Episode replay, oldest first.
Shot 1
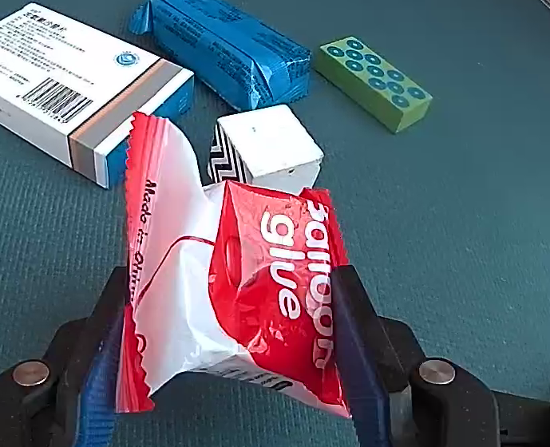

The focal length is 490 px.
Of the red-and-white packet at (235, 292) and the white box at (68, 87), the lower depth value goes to the red-and-white packet.
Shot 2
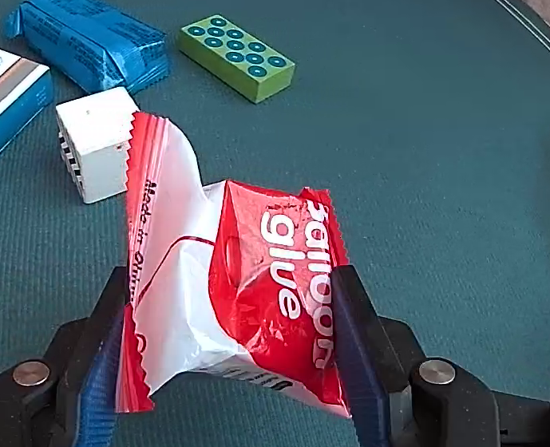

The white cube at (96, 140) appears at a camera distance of 0.168 m.
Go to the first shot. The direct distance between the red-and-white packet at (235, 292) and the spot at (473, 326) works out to 0.119 m.
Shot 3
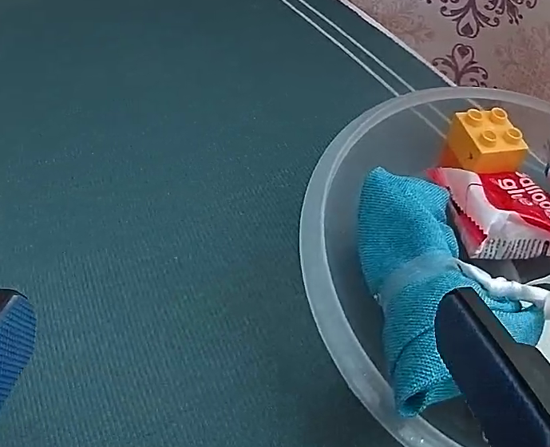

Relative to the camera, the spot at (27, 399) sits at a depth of 0.172 m.
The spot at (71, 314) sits 0.200 m from the camera.
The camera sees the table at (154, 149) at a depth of 0.268 m.
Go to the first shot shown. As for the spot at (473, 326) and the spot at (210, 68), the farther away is the spot at (210, 68).
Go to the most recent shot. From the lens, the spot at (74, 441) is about 0.165 m away.
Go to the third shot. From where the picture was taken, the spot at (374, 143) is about 0.241 m away.
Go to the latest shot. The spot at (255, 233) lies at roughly 0.236 m from the camera.
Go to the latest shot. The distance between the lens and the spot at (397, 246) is 0.192 m.
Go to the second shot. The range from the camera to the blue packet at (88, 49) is 0.211 m.
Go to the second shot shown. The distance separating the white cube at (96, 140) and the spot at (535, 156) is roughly 0.245 m.
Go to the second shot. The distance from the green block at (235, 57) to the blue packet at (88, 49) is 0.075 m.
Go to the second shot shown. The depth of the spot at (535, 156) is 0.268 m.
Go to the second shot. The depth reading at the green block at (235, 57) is 0.240 m.
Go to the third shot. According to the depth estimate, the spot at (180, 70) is 0.318 m from the camera.
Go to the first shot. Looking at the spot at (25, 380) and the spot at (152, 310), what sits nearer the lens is the spot at (25, 380).
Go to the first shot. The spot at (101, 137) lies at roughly 0.169 m from the camera.
